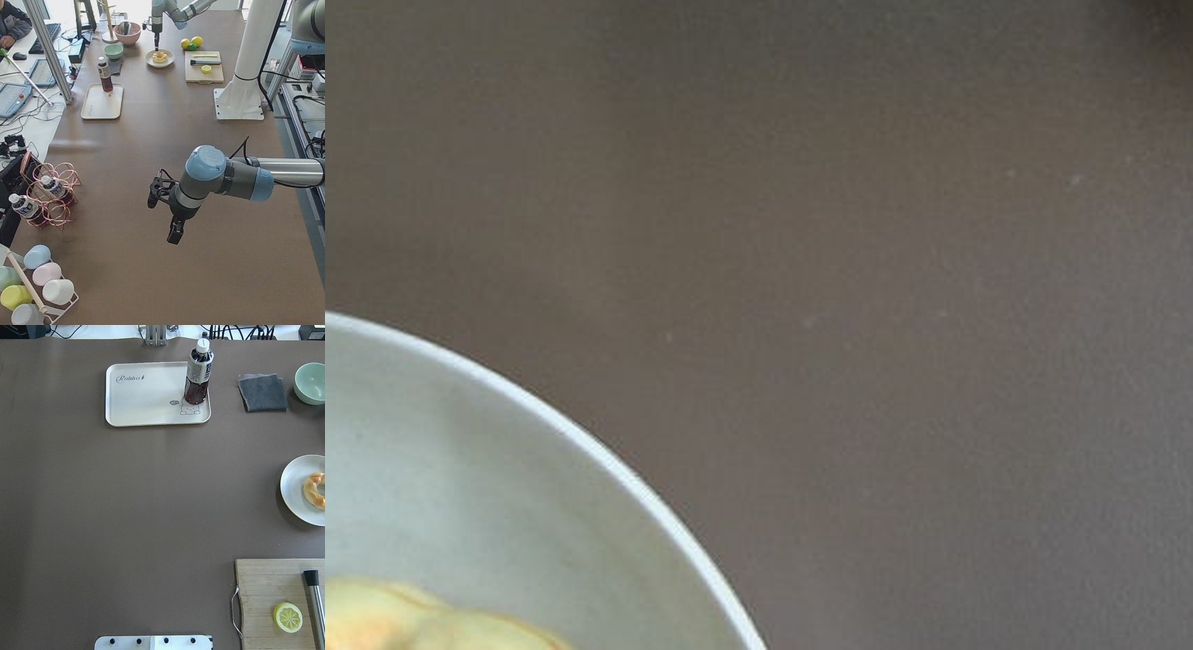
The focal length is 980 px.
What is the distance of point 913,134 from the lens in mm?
162

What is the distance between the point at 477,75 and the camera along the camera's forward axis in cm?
17.4

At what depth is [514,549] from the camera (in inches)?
6.87

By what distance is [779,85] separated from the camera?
166 millimetres

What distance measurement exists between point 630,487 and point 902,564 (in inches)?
1.86

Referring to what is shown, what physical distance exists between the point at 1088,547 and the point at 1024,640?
0.061ft

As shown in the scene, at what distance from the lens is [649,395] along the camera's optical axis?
0.17m

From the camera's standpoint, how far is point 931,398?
0.16m

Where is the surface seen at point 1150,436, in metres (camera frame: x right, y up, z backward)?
(0.064, -0.018, -0.158)

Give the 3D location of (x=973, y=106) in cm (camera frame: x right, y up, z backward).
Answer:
(3.6, 3.7, -16.1)

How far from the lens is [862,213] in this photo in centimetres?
16.4

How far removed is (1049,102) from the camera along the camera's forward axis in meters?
0.16

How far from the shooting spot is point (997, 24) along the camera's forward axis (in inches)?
6.27

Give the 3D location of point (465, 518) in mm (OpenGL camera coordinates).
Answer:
(-51, -33, -175)

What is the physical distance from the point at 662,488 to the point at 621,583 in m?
0.02

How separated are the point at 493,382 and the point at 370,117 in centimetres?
5.5

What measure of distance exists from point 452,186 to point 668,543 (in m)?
0.07

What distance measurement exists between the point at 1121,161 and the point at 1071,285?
0.02m

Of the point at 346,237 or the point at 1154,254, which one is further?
the point at 346,237
